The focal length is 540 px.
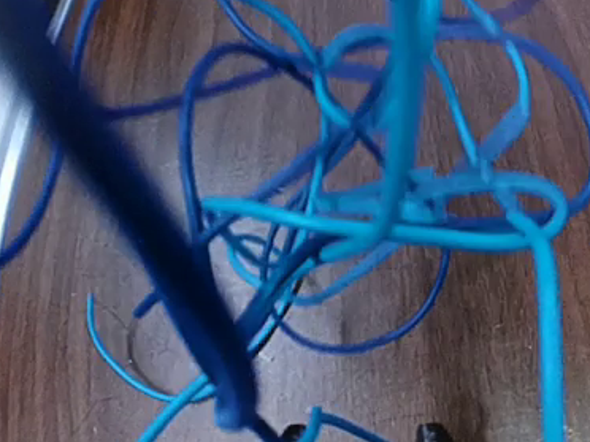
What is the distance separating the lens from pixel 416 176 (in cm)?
16.8

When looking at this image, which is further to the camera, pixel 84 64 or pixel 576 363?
pixel 84 64

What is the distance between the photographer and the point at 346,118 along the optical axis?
0.177 metres

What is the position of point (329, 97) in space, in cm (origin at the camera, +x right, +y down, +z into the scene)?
(1.2, -4.3, 18.3)

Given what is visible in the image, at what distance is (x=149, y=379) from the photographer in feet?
0.561

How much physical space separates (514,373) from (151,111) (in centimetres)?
16.8

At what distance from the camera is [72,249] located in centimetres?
20.1

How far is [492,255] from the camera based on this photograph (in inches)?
6.00

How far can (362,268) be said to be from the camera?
163 millimetres

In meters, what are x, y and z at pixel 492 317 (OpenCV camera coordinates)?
(0.056, 0.029, 0.146)

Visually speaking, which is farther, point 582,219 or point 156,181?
point 156,181

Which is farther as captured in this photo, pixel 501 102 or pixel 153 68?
pixel 153 68

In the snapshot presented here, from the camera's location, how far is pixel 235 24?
0.221 m

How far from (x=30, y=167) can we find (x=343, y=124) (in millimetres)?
147

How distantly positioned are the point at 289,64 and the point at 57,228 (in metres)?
0.115

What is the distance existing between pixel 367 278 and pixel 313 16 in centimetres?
11.2

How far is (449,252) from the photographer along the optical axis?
0.157 m

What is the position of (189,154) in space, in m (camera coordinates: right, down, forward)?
(-0.040, -0.024, 0.199)

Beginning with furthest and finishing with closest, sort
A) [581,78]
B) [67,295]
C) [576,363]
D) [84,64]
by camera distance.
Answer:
[84,64] → [67,295] → [581,78] → [576,363]

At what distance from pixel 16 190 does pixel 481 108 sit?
0.654 ft

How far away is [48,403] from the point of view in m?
0.179

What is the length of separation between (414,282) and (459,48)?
0.291ft

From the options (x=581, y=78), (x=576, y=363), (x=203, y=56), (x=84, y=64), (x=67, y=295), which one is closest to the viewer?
(x=576, y=363)
